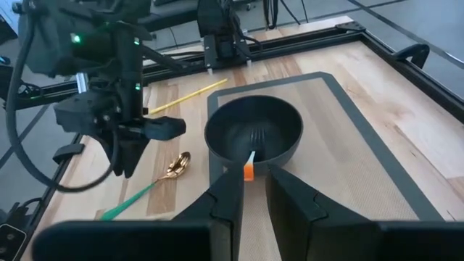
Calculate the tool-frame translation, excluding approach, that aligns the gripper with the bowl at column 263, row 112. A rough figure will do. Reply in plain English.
You'd move 4 centimetres to the right and 6 centimetres down.

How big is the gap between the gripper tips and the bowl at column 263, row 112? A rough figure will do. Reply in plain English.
31 centimetres in a straight line.

